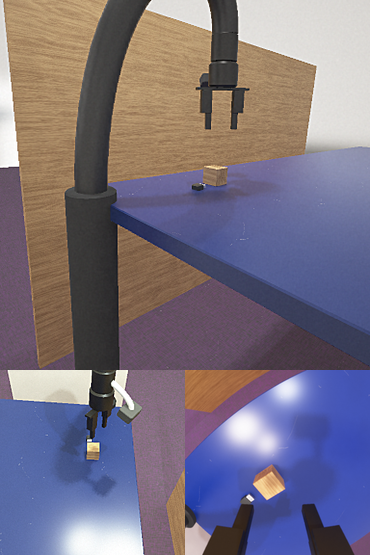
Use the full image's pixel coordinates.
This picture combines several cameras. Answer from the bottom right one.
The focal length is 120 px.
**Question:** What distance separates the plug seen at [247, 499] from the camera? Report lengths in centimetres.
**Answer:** I'd estimate 24.8 cm.

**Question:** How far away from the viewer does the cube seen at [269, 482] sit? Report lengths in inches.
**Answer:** It's roughly 8.1 in from the lens.

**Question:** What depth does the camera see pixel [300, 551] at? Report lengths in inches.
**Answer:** Looks like 13.0 in.

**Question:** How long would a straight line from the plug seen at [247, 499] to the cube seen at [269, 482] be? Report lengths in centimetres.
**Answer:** Approximately 7.9 cm.

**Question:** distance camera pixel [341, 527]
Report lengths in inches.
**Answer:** Roughly 12.0 in.

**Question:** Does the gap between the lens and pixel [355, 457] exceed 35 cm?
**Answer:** No

